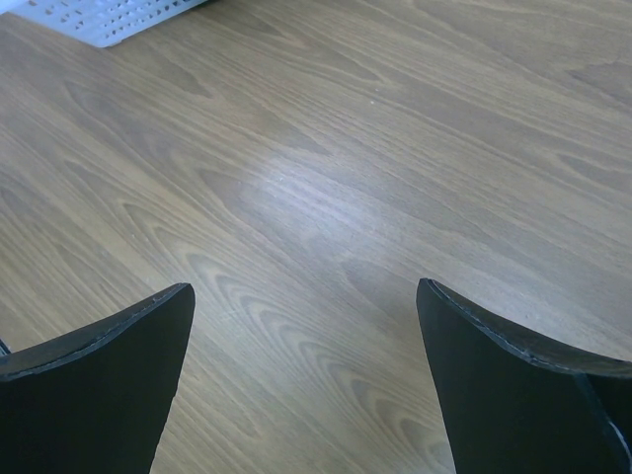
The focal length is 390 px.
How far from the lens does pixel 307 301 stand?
0.30 metres

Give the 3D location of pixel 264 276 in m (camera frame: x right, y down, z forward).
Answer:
(-0.043, 0.029, 0.312)

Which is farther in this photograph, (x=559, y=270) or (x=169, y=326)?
(x=559, y=270)

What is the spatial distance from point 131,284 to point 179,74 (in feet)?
0.68

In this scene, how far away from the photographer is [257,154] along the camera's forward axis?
335mm

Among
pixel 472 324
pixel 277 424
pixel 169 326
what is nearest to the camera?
pixel 472 324

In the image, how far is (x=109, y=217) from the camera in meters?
0.37

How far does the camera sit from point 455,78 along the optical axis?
29.6 centimetres

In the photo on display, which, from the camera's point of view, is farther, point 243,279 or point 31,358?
point 243,279

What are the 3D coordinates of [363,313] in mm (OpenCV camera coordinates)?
(33, 53, 284)

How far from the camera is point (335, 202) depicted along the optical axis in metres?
0.31

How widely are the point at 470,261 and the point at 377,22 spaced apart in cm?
21.2

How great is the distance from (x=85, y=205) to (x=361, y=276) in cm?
28.5

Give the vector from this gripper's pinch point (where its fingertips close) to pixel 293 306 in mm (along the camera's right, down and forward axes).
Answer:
(-13, 32, 151)

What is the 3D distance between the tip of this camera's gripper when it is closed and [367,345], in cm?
14.7

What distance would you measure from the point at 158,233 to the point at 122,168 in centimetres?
8.3

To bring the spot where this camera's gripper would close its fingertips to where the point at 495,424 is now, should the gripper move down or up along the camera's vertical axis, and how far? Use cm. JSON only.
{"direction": "down", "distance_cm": 2.1}

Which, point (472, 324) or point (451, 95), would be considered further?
point (451, 95)

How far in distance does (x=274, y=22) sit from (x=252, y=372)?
30.8cm

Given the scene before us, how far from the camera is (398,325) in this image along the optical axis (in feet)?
0.90

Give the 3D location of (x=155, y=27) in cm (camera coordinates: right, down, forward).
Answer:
(-16.8, -22.0, 39.9)

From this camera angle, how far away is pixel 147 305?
0.12m

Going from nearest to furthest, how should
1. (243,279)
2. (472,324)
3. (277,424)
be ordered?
(472,324), (277,424), (243,279)

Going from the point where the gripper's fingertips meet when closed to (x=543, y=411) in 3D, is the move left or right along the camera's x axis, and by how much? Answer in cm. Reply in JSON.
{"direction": "right", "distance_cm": 4.4}

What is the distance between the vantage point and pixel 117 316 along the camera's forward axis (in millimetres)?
107

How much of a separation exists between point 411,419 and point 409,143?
0.648 ft

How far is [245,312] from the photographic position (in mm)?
311
